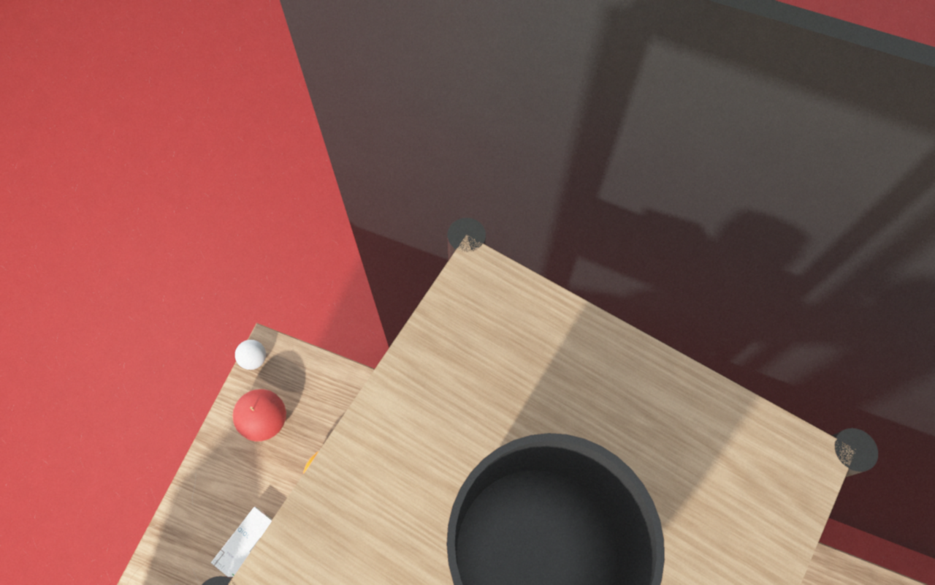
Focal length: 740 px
Am I right that the ball located at (250, 355) is closer to the camera than the spot at (255, 273), or not?
Yes.
What depth does the camera see the spot at (517, 483) at? Report lengths in centimetres. Answer in a sentence.
The distance from the camera to the spot at (517, 483) comes out to 34.9 cm.
Is the spot at (40, 241) or is the spot at (817, 476) the farther one from the camera? Use a full sentence.
Depth comparison of the spot at (40, 241) and the spot at (817, 476): the farther is the spot at (40, 241).
How far from the camera would you say the spot at (762, 472) is? Report lengths in centimetres. Use a full sentence.
In camera coordinates, the spot at (762, 472) has a depth of 35.5 cm.
At what distance from the camera does the spot at (250, 407) appear? Report lengths in centimetres. Tell me briefly.
The spot at (250, 407) sits 93.2 cm from the camera.
How far is the spot at (662, 260) from me, looking through this camera? Report lengths in centimetres. Use a full sentence.
The estimated depth of the spot at (662, 260) from the camera is 100.5 cm.
